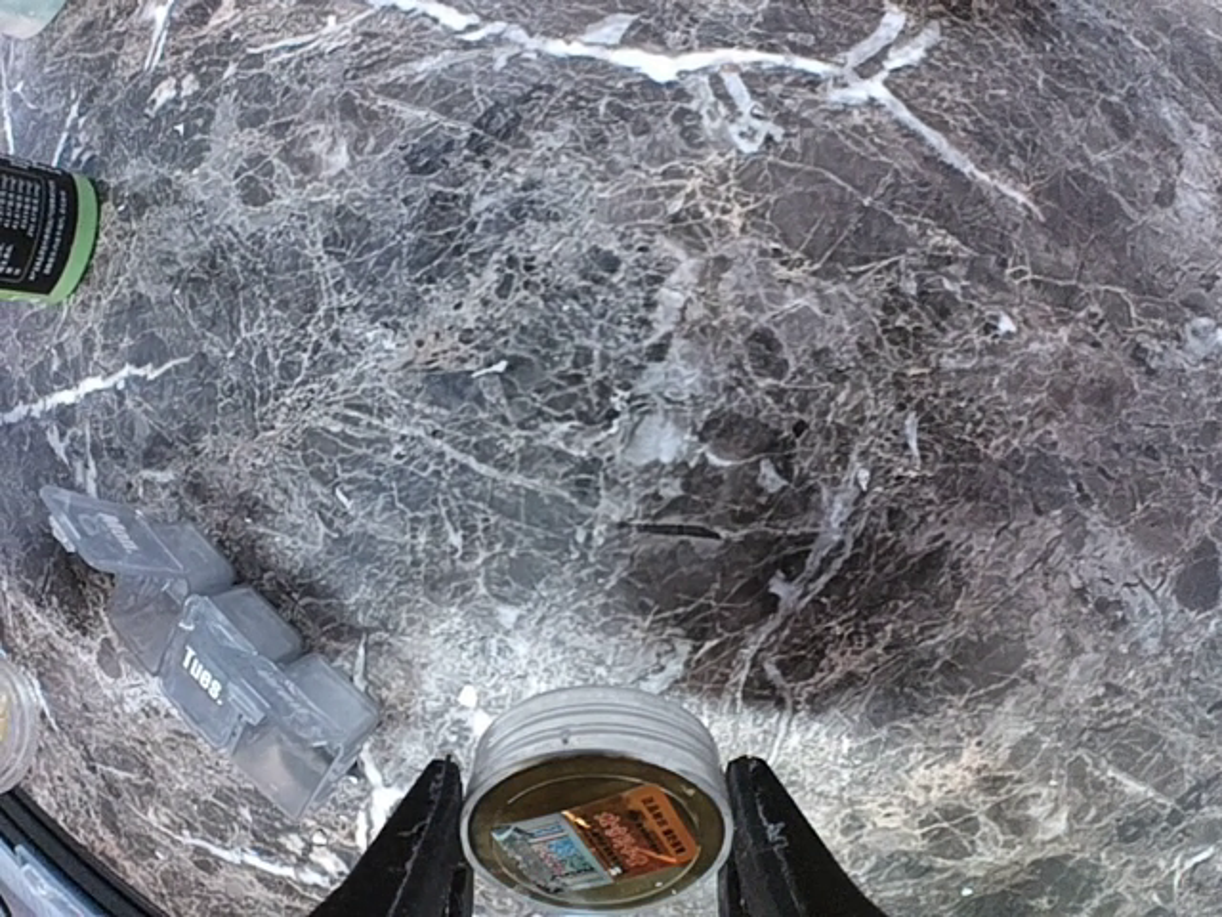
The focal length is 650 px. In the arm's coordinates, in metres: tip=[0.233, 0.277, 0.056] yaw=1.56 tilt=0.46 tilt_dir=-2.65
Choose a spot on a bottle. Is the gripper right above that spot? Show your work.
Bottle: at (48, 205)
Spot straight below the gripper: (595, 791)
Gap right in the image ≈ -0.189 m
Gap up in the image ≈ 0.133 m
Image right, in the arm's axes = (cos(yaw), sin(yaw)) = (cos(1.56), sin(1.56)) = (0.011, 1.000)
Image up, in the arm's axes = (-sin(yaw), cos(yaw)) = (-1.000, 0.011)
Move = gap right * image right + gap up * image up = -0.189 * (0.011, 1.000) + 0.133 * (-1.000, 0.011) = (-0.135, -0.188) m
New position = tip + move = (0.233, 0.277) + (-0.135, -0.188) = (0.098, 0.089) m
Length of the move = sqrt((-0.135)^2 + (-0.188)^2) = 0.231 m
Lined up (within 0.02 m)? 0.231 >= 0.02, so no
